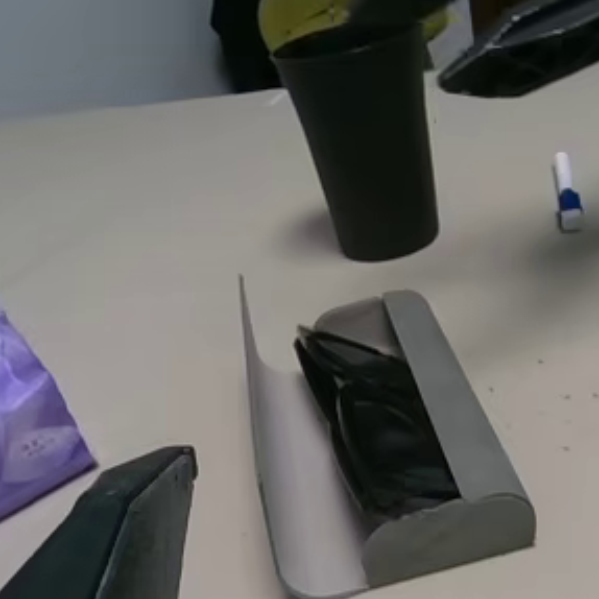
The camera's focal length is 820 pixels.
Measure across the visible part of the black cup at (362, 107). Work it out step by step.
Real size ~ 13.1 cm
Endpoints: (342, 26), (399, 255)
Apparent size = sqrt((399 - 342)**2 + (255 - 26)**2) = 236 px
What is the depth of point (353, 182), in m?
0.440
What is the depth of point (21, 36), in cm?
181.9
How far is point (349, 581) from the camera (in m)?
0.269
